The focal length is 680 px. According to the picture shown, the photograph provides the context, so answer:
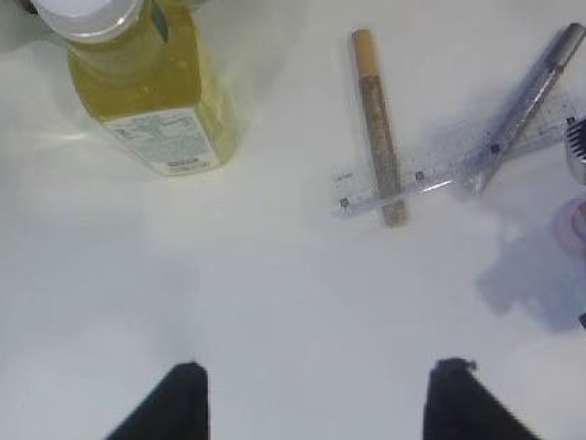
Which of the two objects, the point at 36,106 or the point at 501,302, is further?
the point at 36,106

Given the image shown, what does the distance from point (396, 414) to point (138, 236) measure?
19.5 cm

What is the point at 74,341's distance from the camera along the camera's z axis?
43.1 centimetres

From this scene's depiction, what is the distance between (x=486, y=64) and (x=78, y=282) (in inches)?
11.63

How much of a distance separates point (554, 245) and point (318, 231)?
146mm

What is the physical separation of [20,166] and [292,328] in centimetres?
20.5

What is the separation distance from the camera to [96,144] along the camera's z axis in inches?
17.73

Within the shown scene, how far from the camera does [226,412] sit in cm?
41.9

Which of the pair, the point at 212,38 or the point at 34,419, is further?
the point at 212,38

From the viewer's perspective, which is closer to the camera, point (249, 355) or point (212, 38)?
point (249, 355)

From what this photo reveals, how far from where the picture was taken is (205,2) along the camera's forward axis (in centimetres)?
43.0

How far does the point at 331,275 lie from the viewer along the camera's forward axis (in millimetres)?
429

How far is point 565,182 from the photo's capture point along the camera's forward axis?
0.430 meters

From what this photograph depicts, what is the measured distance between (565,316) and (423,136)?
0.141 m

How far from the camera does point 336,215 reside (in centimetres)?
43.4

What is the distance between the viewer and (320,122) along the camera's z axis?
17.51 inches

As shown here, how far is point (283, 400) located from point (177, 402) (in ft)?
1.078

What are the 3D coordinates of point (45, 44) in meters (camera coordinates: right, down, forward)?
(-0.165, -0.117, 0.464)

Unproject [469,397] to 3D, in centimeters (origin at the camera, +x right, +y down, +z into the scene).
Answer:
(2.6, 2.6, 10.2)

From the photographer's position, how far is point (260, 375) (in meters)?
0.422

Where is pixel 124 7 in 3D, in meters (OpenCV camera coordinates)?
(-0.061, -0.077, 0.253)
